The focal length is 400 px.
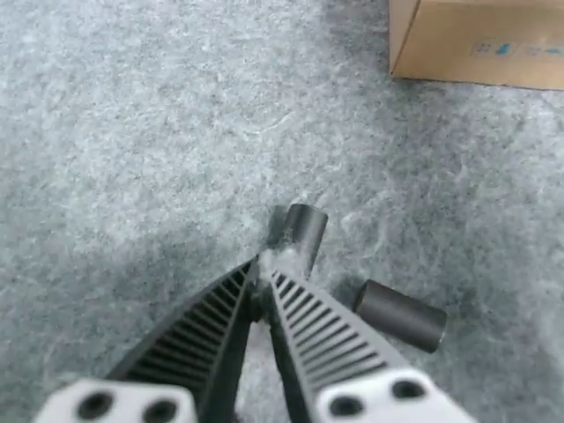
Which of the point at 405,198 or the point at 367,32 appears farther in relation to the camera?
the point at 367,32

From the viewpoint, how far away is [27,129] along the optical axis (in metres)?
0.202

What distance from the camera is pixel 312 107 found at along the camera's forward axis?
0.204 meters

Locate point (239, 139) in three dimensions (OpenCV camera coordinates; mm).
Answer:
(-21, -35, 198)

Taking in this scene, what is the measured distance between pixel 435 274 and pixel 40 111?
0.209 m

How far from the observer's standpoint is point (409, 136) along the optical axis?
197mm

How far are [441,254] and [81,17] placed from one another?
0.233m

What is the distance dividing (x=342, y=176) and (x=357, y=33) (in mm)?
88

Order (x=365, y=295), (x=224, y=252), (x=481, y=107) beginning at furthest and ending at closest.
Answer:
(x=481, y=107) > (x=224, y=252) > (x=365, y=295)

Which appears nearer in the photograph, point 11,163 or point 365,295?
point 365,295

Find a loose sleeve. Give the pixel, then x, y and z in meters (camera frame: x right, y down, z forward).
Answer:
[302, 229], at (0.009, 0.008, 0.166)

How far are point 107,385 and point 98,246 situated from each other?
118 millimetres

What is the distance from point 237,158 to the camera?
0.637ft

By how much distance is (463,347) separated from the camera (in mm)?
162

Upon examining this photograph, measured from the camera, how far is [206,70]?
0.213 m

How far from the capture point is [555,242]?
0.176 m

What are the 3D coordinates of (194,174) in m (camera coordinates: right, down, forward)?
(-0.042, -0.017, 0.191)

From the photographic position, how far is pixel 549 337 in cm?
16.2
